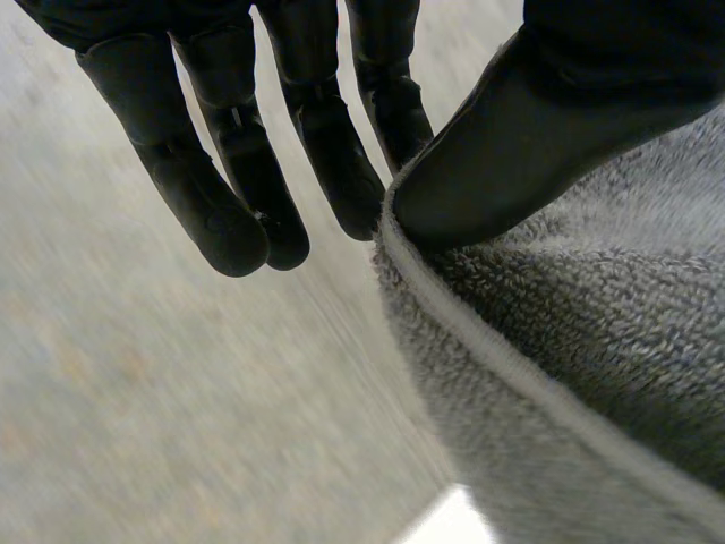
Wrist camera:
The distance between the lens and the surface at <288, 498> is 582 millimetres.
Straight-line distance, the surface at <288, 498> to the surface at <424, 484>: 198 millimetres.
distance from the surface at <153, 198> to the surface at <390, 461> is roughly 492 millimetres
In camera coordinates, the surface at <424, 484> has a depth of 645 millimetres.
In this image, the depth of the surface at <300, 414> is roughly 607 millimetres.
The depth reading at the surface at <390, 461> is 636 millimetres.
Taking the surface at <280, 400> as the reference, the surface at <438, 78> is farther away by 201 millimetres.
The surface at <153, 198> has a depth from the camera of 596 millimetres.
